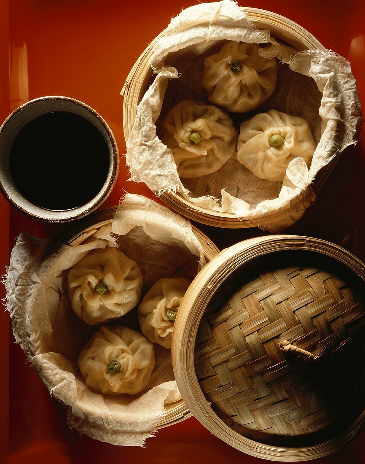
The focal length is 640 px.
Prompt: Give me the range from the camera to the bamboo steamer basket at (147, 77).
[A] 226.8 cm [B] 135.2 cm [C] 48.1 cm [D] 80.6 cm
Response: [C] 48.1 cm

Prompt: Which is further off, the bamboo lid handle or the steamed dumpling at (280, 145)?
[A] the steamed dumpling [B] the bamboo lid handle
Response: [A] the steamed dumpling

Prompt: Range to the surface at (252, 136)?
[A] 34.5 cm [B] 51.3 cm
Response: [B] 51.3 cm

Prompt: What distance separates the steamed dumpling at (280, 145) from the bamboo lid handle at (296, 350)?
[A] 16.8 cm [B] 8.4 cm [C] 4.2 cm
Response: [A] 16.8 cm

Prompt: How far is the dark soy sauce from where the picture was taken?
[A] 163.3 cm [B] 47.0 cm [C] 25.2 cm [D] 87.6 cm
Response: [B] 47.0 cm

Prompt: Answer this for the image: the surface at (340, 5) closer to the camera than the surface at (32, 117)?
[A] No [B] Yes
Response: [A] No

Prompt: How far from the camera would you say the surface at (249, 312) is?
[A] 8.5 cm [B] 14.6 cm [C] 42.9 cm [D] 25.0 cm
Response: [C] 42.9 cm

